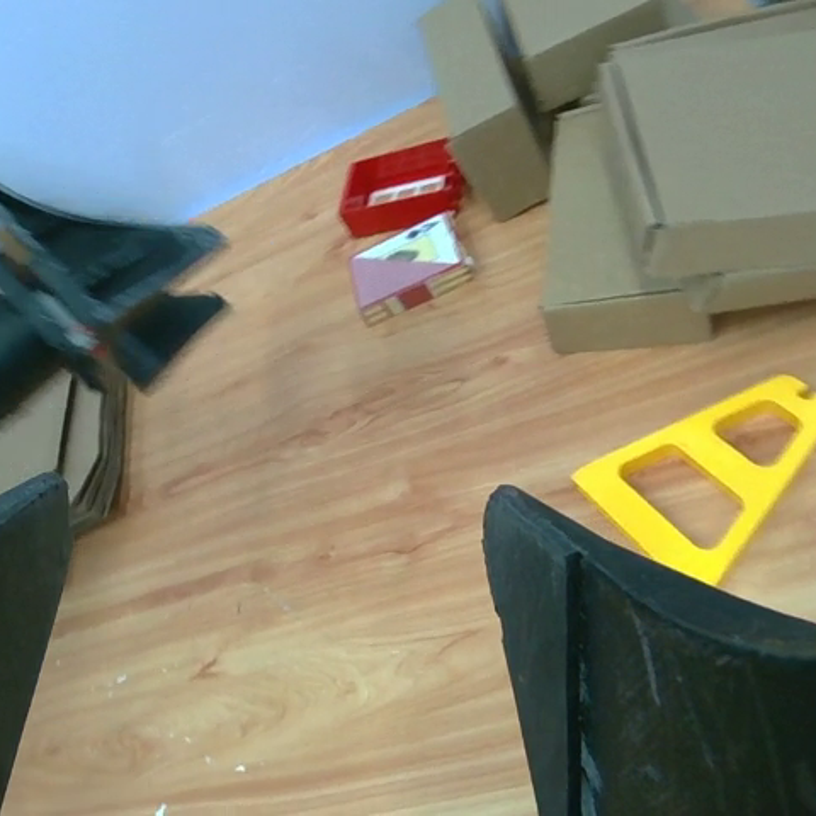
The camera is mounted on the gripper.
Is the yellow plastic triangle beyond where the jaws end up after a 10 inches advance along their pointing direction? (yes/no)
No.
How far in front of the end effector tip, along its axis, is the paper box @ (804, 160)?
9.6 inches.
Need to know: does aligning with the paper box @ (804, 160) require a leftward move of the jaws? (yes/no)
No.
What lateral correction lines the TCP up with the yellow plastic triangle?
9.4 inches to the right.
